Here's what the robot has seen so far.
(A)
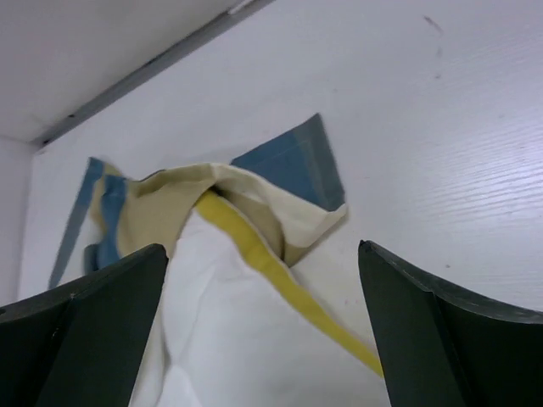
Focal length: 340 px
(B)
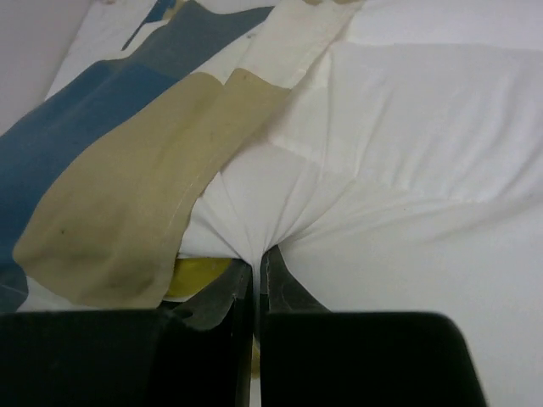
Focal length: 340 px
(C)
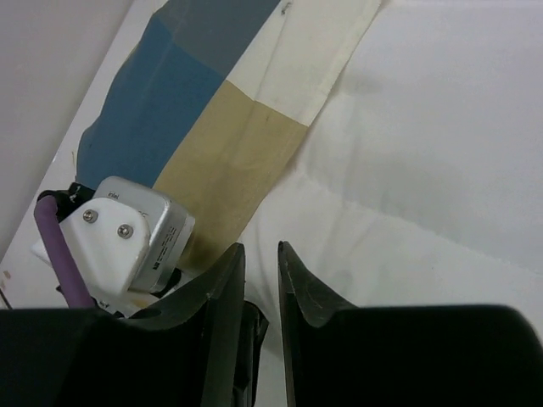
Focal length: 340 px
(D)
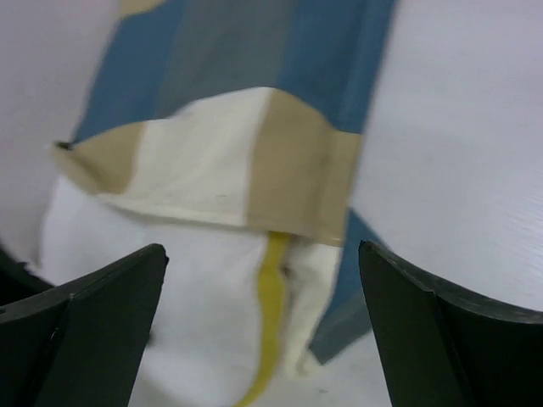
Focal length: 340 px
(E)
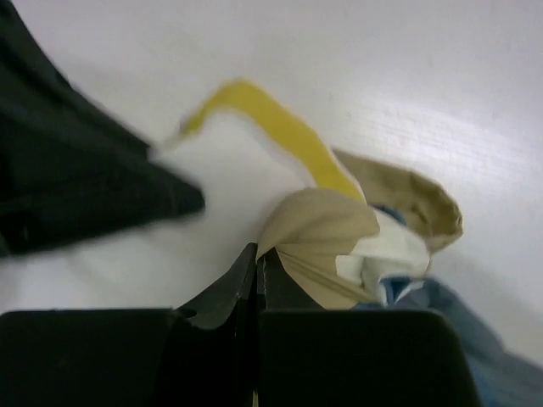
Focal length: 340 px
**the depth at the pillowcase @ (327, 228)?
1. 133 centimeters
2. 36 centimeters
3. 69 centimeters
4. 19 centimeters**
4. 19 centimeters

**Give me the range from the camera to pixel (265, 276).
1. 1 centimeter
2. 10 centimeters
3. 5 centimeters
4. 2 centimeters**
2. 10 centimeters

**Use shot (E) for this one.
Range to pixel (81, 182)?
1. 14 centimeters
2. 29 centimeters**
1. 14 centimeters

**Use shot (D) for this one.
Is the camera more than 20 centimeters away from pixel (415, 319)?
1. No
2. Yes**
1. No

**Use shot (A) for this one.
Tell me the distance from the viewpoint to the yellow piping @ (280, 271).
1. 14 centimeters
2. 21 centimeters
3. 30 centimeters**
3. 30 centimeters

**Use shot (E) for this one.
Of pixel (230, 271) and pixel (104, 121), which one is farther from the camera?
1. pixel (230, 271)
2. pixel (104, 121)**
2. pixel (104, 121)

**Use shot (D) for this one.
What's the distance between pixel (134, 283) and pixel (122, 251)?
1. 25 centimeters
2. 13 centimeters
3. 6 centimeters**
1. 25 centimeters

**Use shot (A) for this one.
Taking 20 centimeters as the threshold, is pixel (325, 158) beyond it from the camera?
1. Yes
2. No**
1. Yes

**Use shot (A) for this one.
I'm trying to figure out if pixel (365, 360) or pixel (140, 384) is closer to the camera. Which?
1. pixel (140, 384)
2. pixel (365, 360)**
2. pixel (365, 360)

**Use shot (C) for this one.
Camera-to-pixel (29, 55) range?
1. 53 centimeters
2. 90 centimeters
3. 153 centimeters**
1. 53 centimeters

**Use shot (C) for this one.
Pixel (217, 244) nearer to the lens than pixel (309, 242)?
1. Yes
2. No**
2. No

